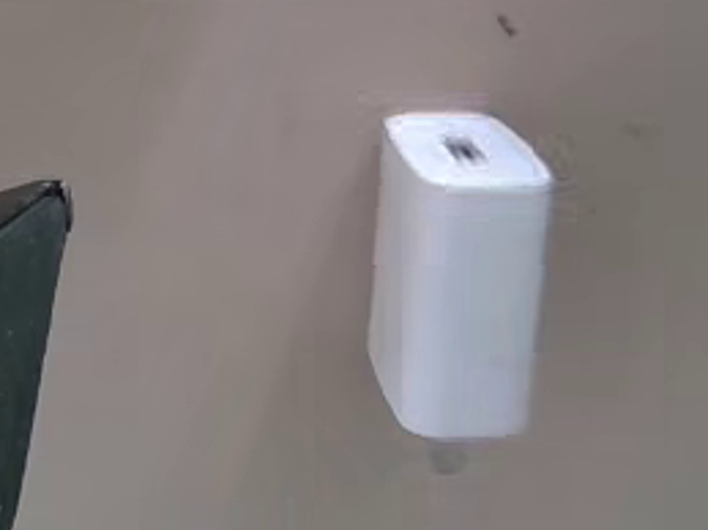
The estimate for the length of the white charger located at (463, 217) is 6 cm.
